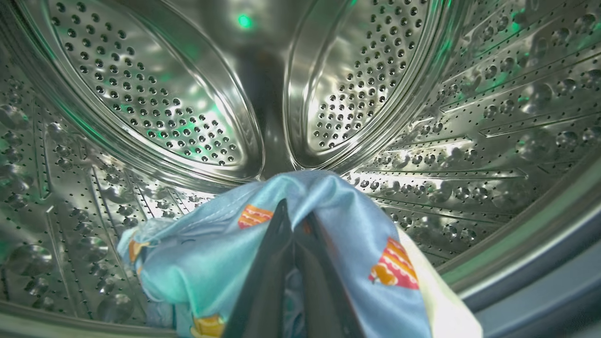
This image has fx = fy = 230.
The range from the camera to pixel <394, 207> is 29 cm.
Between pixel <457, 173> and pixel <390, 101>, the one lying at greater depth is pixel <390, 101>.
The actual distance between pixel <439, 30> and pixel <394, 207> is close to 24 cm.
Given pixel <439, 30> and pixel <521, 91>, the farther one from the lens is pixel <439, 30>.
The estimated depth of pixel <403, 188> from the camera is 30 cm.
